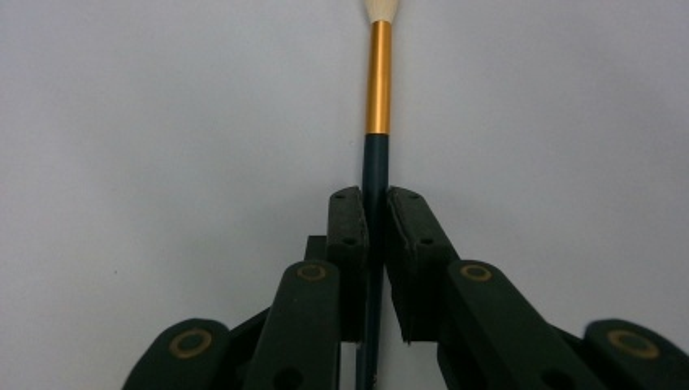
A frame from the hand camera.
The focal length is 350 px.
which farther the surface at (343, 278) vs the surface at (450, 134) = surface at (450, 134)
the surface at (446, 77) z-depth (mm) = 113
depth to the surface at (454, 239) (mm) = 110
